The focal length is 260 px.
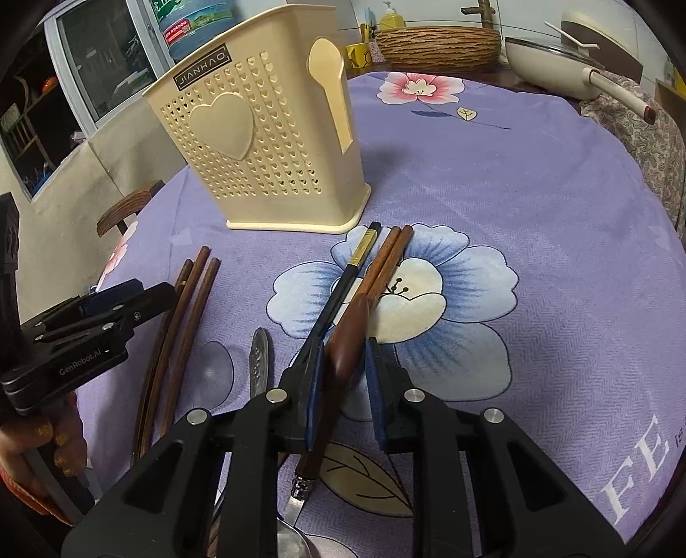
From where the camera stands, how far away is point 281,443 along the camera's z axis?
6.2cm

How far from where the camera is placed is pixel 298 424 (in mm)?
67

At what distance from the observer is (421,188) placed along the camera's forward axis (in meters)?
0.20

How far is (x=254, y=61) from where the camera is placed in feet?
0.31

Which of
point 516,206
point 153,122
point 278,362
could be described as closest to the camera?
point 278,362

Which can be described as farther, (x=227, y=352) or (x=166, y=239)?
(x=166, y=239)

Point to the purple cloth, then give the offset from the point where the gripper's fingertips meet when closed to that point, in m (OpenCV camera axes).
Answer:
(536, 215), offset (0.140, -0.081, 0.021)

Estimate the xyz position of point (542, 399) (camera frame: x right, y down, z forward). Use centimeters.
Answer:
(9.1, 5.6, 8.4)

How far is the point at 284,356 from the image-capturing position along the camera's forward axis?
0.14 meters

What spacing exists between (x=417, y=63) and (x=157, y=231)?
2.319 feet

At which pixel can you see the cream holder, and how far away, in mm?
(266, 146), 148 mm

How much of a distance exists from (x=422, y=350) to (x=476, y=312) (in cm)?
3.5

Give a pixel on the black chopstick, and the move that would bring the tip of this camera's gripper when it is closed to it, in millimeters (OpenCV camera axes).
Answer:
(343, 283), offset (-1, -32, 28)

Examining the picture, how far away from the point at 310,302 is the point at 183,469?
0.12 meters

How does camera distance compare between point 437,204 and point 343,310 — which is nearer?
point 343,310

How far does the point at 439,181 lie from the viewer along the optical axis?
0.20 metres

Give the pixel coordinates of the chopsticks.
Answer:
(386, 262)

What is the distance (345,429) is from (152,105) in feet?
0.81

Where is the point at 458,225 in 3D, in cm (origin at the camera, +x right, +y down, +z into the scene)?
(7.9, -3.5, 16.6)

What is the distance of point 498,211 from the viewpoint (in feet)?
0.54

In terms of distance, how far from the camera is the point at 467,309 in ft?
0.42
